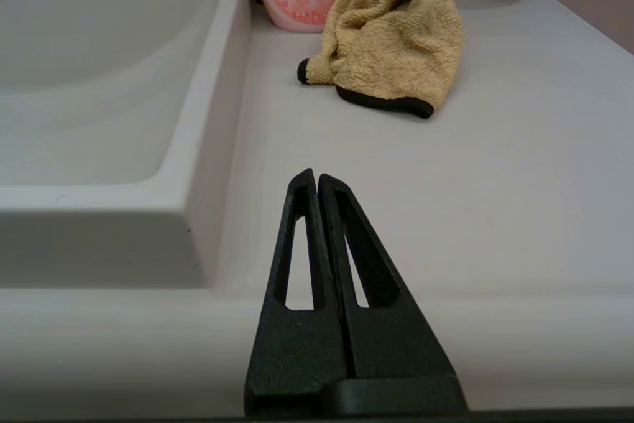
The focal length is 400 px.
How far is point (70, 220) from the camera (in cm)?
16.7
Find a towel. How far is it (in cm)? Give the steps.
Position in the image: (389, 43)
Edge pixels: (328, 13), (458, 64)
Span in the image = sqrt((458 - 328)^2 + (64 - 13)^2) = 140 px
True span ≈ 12.2 cm
Depth = focal length * true span / span in the image = 400 * 12.2 / 140 = 34.9 cm
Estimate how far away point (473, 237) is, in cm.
22.6
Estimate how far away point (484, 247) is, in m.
0.221
